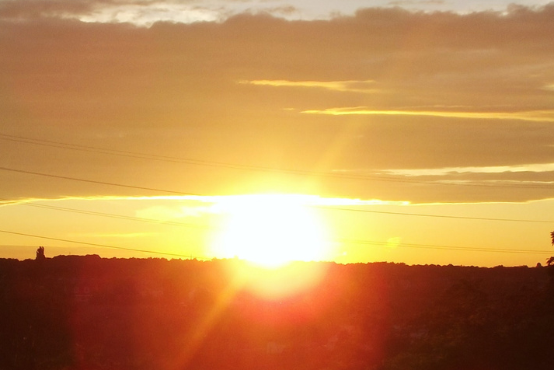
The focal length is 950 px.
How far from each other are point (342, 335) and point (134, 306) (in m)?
22.6

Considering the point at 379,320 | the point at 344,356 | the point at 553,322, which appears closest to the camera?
the point at 553,322

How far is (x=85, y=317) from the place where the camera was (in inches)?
2217

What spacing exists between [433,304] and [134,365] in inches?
521

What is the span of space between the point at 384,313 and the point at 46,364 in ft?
80.8

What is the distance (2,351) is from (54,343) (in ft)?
8.00

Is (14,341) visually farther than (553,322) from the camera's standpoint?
Yes

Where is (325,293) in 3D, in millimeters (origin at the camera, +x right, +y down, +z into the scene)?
(3910, 8723, 76700)

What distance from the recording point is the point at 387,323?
49.7 m

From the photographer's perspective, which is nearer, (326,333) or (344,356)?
(344,356)

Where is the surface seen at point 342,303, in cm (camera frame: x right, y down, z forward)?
(472, 862, 6941)

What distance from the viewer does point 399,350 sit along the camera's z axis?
39.8 metres

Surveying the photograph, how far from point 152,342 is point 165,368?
10.2m

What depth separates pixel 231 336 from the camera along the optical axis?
2197 inches

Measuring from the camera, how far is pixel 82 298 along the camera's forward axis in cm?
6805

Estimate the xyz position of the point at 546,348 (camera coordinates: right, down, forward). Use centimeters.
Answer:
(869, 529, 3103)

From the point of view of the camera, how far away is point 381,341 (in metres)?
42.4

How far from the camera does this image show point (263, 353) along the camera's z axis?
51.1 metres

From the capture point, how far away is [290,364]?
45.4m

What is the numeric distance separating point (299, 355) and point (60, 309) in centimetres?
1277

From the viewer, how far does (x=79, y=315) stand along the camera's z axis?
5468 centimetres

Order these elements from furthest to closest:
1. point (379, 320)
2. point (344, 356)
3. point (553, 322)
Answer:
point (379, 320) > point (344, 356) > point (553, 322)
